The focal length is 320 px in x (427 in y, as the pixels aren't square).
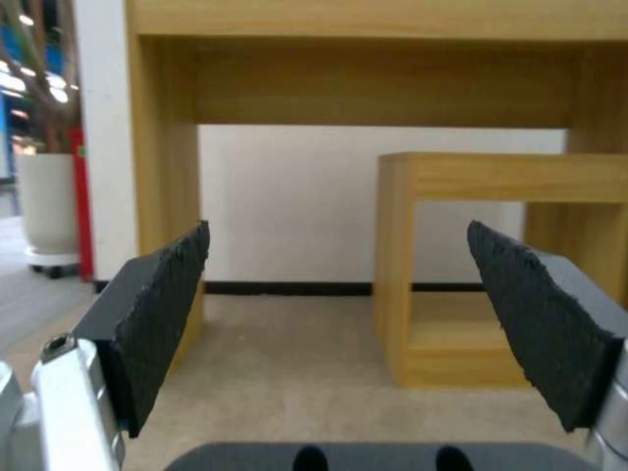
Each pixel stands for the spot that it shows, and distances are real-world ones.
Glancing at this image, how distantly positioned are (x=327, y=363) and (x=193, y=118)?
71.2cm

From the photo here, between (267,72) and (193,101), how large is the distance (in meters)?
0.246

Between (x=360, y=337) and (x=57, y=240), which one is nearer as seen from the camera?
(x=360, y=337)

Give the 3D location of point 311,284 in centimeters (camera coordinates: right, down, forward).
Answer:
(-1.8, 15.6, 135.3)

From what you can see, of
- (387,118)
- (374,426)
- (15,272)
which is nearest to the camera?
(374,426)

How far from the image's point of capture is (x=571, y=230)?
0.835 meters

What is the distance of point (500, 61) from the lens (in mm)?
968

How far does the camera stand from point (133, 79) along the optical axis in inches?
27.11

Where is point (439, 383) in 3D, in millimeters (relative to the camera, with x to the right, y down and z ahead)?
(294, 262, 753)

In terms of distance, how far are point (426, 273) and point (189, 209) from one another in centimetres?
94.3

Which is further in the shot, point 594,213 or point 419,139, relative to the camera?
point 419,139

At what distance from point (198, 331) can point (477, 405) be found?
821 mm

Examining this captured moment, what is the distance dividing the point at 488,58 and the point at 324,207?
0.685 metres

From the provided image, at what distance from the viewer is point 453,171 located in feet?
2.317

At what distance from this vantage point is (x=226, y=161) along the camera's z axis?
130.5cm

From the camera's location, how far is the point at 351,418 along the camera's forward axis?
27.28 inches

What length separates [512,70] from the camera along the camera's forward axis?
3.184ft

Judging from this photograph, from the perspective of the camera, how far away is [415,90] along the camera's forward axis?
0.998 meters

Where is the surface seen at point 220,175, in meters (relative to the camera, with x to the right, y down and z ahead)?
(-0.393, -0.187, 1.314)

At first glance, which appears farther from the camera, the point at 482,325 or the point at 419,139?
the point at 419,139

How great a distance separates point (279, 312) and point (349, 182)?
0.482 meters

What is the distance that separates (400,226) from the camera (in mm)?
783

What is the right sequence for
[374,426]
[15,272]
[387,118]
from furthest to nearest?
[15,272], [387,118], [374,426]
